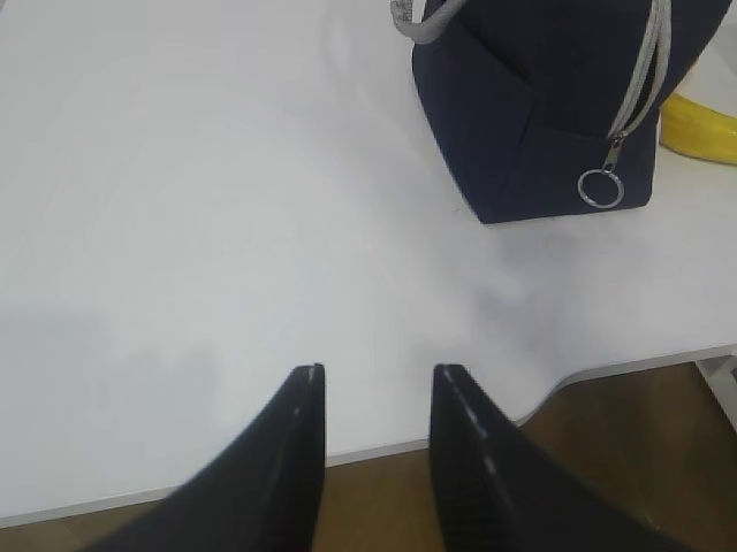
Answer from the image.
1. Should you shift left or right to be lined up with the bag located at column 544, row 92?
right
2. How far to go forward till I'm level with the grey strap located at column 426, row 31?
roughly 31.8 centimetres
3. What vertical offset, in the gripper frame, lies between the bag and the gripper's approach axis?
4.2 centimetres up
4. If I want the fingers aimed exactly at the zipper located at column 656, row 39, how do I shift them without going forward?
15.9 centimetres to the right, then 7.2 centimetres up
